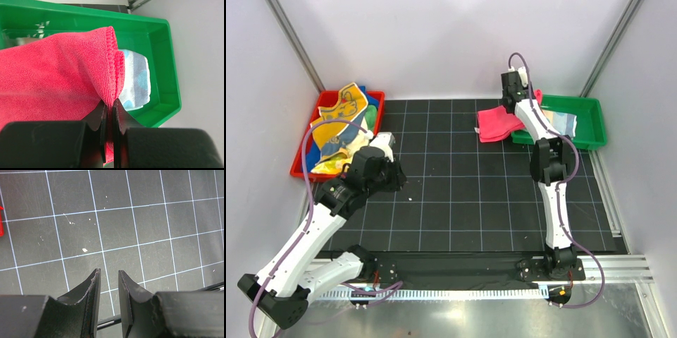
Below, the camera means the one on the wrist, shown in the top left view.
From where the picture was taken, the folded patchwork towel at [136, 80] is about 315 mm away.
From where the picture was taken, the surface at [133, 9] is about 394 mm away.
From where the picture was taken, the surface at [133, 103] is about 310 mm away.
From where the picture was taken, the surface at [140, 36] is about 376 mm away.
From where the picture was taken, the surface at [145, 71] is about 318 mm away.
From where the picture was taken, the surface at [9, 29] is about 191 mm away.
From the viewpoint of this photo, the surface at [149, 122] is 319 mm away.
